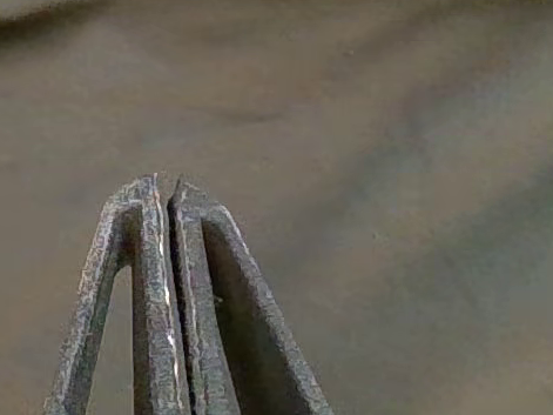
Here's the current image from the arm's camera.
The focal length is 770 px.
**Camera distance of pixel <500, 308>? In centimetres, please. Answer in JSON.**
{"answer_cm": 21.6}

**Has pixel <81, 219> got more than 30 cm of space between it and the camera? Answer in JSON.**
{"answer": false}

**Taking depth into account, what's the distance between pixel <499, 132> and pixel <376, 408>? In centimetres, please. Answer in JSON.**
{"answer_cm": 8.0}

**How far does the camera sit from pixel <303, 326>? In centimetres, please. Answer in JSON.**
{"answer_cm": 20.5}

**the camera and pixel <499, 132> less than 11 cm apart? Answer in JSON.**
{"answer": false}

